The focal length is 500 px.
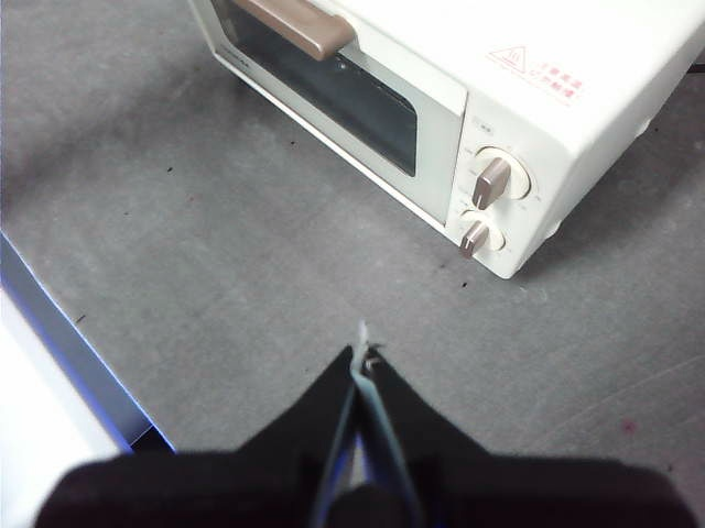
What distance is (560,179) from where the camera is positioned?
0.824 feet

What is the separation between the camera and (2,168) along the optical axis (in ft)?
1.627

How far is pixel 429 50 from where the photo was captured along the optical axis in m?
0.257

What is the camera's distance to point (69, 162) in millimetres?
494

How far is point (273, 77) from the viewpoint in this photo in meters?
0.451

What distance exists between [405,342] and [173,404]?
0.192 metres

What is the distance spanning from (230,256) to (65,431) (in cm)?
18.9

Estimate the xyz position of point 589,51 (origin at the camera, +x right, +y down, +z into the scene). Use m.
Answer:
(0.113, -0.105, 0.248)

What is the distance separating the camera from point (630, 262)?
41.7cm

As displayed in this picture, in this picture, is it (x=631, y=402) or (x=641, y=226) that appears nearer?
(x=631, y=402)

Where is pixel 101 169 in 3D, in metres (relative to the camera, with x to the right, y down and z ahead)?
(-0.253, -0.091, 0.488)

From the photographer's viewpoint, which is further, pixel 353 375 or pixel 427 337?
pixel 427 337

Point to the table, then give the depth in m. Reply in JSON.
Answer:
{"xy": [219, 242], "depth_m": 0.450}

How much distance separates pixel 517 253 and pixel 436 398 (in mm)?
130

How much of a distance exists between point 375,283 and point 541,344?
0.469ft

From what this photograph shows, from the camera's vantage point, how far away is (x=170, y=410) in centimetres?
39.6

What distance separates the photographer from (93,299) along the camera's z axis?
0.436 meters

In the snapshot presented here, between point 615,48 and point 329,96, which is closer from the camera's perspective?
point 615,48
